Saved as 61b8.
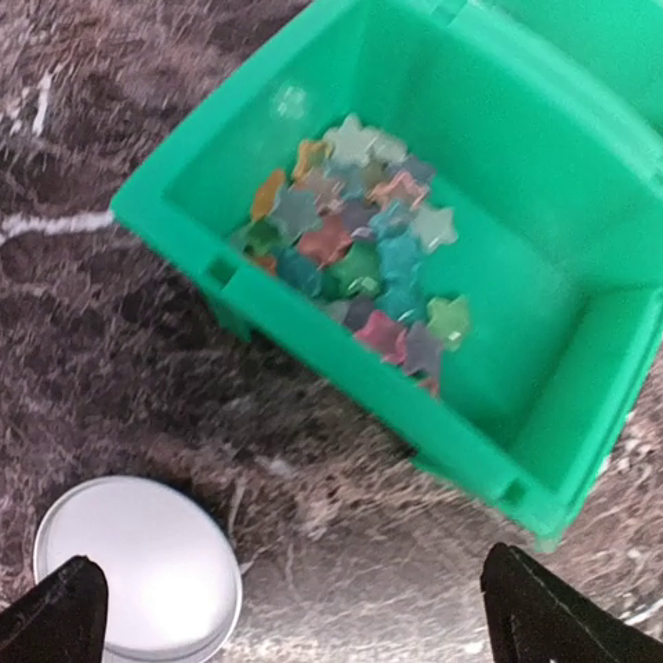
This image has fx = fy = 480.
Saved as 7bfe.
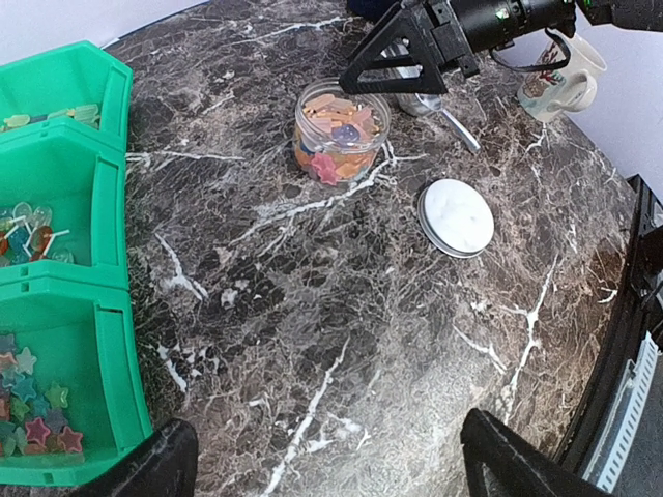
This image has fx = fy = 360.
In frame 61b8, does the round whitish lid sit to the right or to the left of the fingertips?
left
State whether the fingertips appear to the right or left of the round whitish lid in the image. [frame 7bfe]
left
